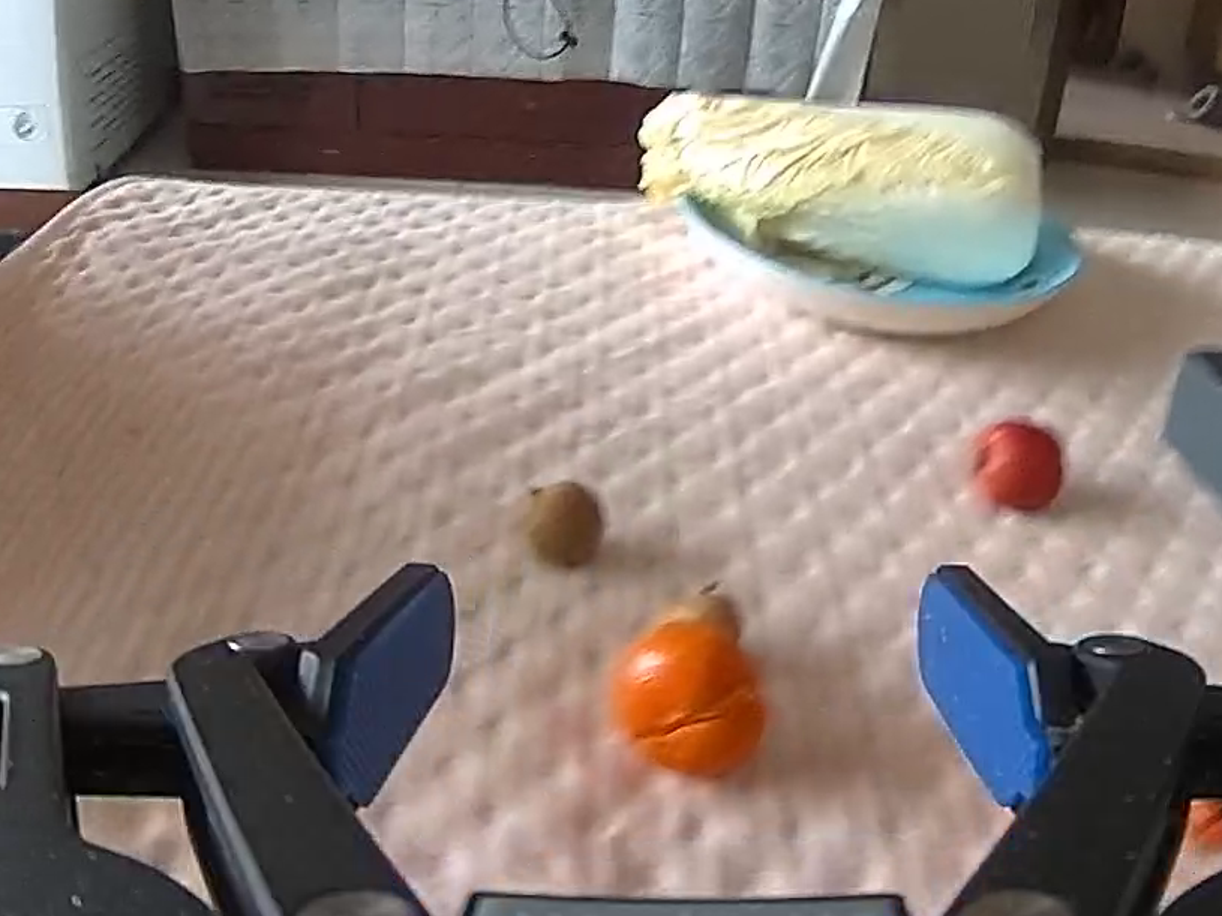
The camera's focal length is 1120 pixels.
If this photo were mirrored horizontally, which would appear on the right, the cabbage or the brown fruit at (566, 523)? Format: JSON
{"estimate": "the brown fruit"}
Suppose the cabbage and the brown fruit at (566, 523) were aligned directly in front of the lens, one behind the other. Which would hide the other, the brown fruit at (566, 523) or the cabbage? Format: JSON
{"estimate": "the brown fruit"}
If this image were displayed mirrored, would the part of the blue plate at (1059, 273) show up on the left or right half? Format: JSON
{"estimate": "left"}
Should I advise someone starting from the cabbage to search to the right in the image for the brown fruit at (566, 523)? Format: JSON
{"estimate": "no"}
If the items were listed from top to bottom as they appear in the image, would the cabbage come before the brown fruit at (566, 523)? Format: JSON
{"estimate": "yes"}
